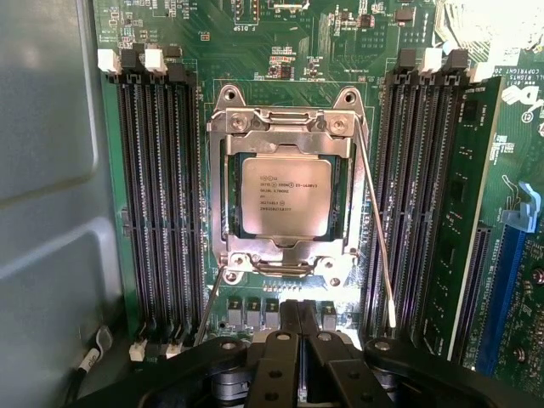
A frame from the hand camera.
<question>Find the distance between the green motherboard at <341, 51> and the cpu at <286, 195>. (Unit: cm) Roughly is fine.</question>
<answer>7cm</answer>
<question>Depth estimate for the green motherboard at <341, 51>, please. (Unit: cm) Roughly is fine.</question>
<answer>15cm</answer>
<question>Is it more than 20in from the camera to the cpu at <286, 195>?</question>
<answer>no</answer>
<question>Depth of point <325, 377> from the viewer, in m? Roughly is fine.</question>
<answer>0.09m</answer>
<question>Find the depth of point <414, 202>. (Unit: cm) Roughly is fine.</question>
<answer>16cm</answer>
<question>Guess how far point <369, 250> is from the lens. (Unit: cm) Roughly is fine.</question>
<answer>17cm</answer>
